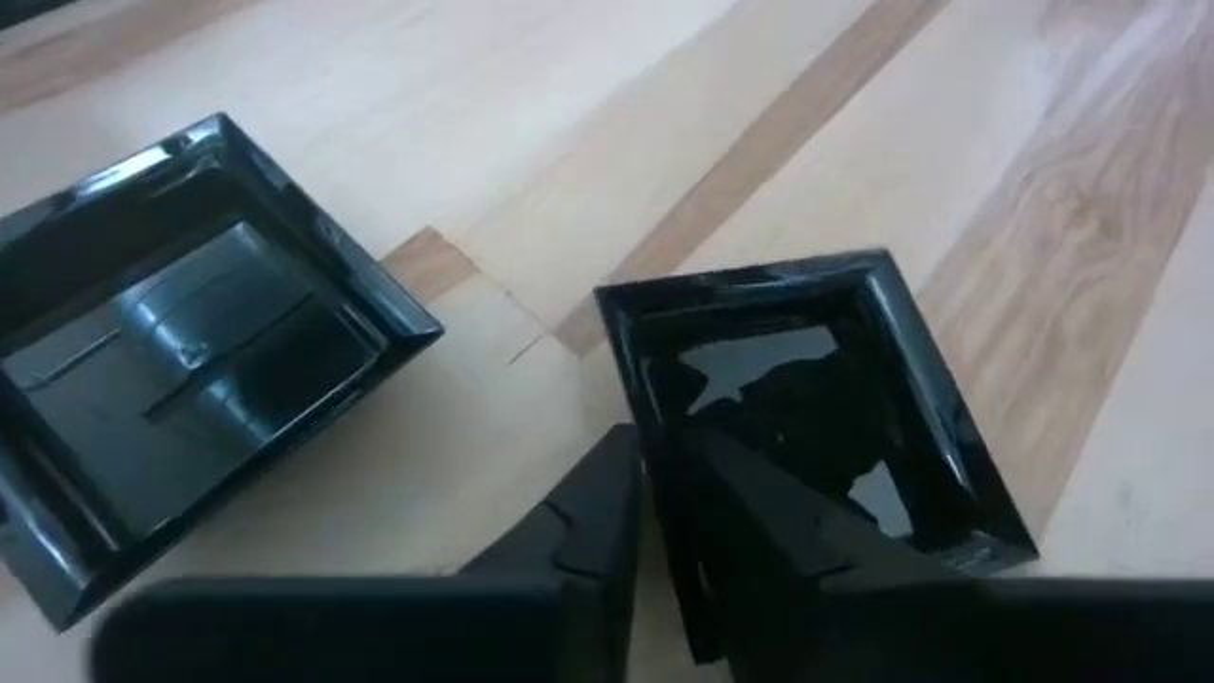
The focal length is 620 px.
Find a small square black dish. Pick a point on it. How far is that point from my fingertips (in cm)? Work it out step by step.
Where the fingertips would meet: at (668, 450), depth ≈ 10.9 cm
Small square black dish: at (209, 321), depth ≈ 10.8 cm
Ahead = object depth − fingertip depth = 10.8 − 10.9 = -0.1 cm
Right of the fingertips ≈ -8.2 cm
Down from the fingertips ≈ -2.3 cm
Total distance = √(ahead² + right² + down²) = √((-0.1)² + (-8.2)² + (-2.3)²) = 8.5 cm
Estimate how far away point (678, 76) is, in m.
0.159
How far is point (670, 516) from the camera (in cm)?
10.2
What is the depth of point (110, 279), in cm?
10.7
